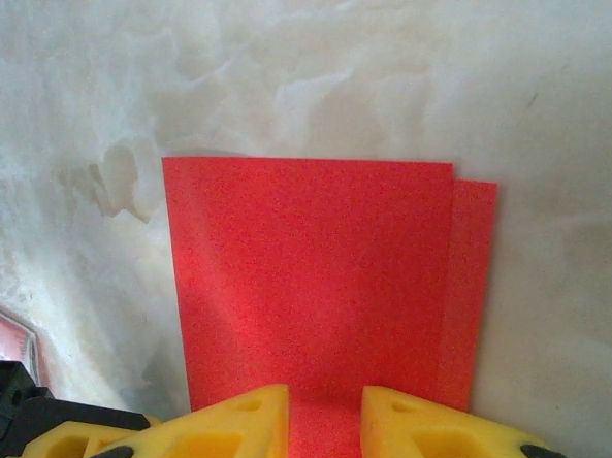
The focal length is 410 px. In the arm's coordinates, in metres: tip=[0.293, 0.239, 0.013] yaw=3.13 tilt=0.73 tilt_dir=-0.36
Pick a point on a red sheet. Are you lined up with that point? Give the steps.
Red sheet: pixel (311, 262)
Spot straight below the gripper: (341, 399)
Offset right in the image ≈ -0.008 m
Offset up in the image ≈ 0.033 m
Image right, in the arm's axes = (cos(yaw), sin(yaw)) = (cos(3.13), sin(3.13)) = (-1.000, 0.012)
Image up, in the arm's axes = (-sin(yaw), cos(yaw)) = (-0.012, -1.000)
Move = offset right * image right + offset up * image up = -0.008 * (-1.000, 0.012) + 0.033 * (-0.012, -1.000) = (0.008, -0.033) m
Target = tip + move = (0.293, 0.239) + (0.008, -0.033) = (0.301, 0.206) m
Distance to move = sqrt(0.008^2 + (-0.033)^2) = 0.034 m
Lined up (within 0.02 m)? 0.034 >= 0.02, so no
